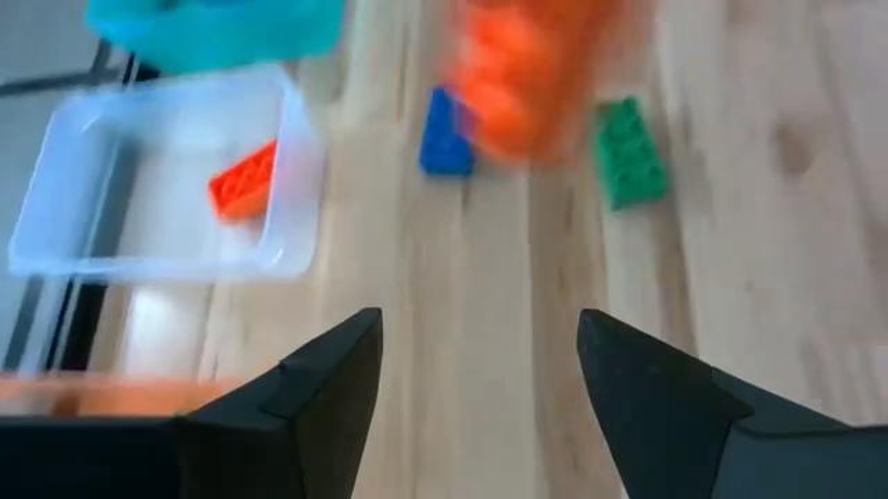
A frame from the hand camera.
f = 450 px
From this photo, how wide is the green block seen at (630,165) (cm)? 3.1 centimetres
Estimate the camera's range to the blue block seen at (446,151). I need it in cm. 28.3 centimetres
what depth is the orange block seen at (239,187) at
I need it in cm. 30.9 centimetres
Estimate, in the real 3D scene, the distance from the blue block seen at (446,151) to the green block seen at (630,165). I need it in cm. 11.0 centimetres
Please tell me how long the green block seen at (630,165) is. I need it in cm. 6.2 centimetres
